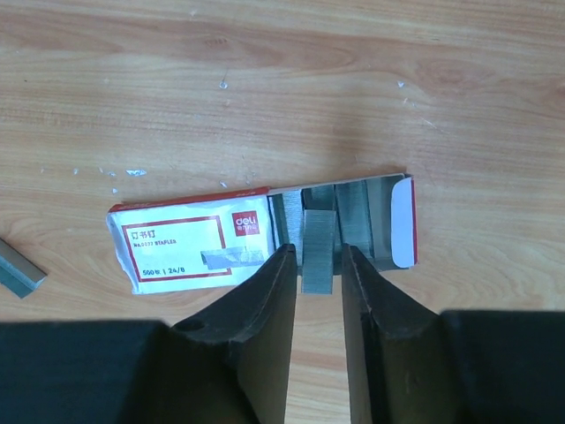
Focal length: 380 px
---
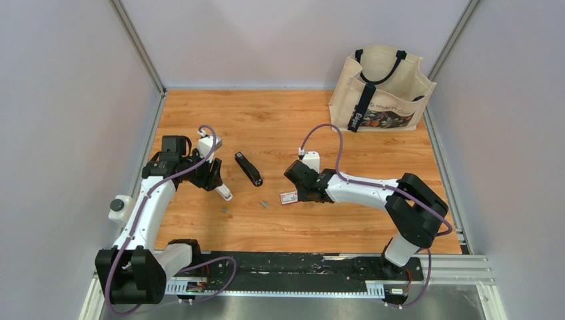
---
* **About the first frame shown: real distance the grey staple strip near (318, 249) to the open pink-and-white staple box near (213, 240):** 2 inches
